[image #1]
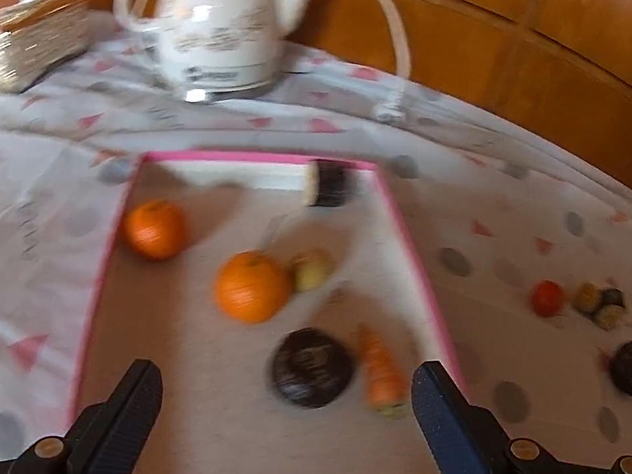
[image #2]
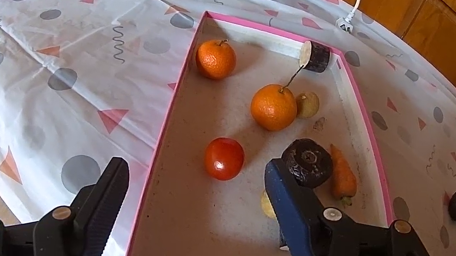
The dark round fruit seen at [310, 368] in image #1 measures four centimetres across.
